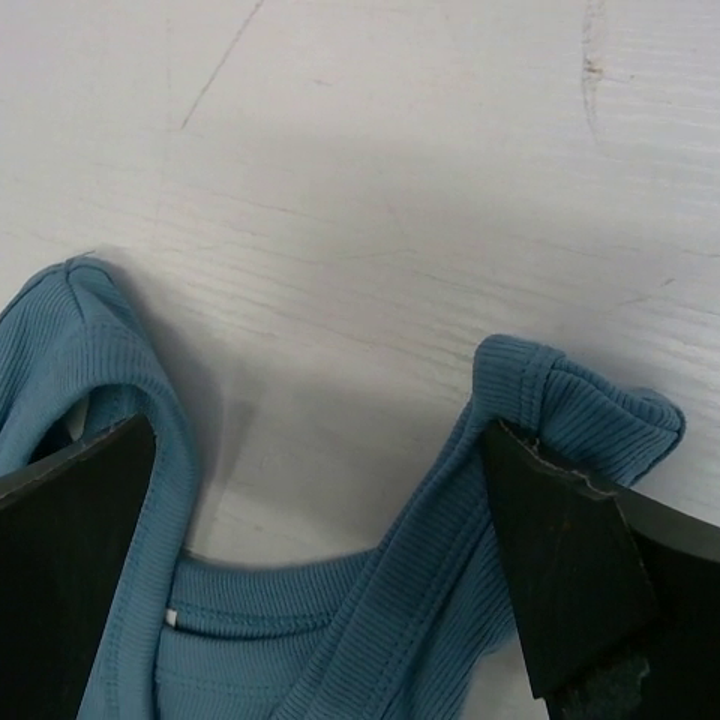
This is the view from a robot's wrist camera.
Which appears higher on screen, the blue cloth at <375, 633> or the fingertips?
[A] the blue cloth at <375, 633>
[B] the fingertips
[B] the fingertips
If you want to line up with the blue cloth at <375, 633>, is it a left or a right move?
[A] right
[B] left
[A] right
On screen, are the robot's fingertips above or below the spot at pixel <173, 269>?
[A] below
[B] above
[A] below
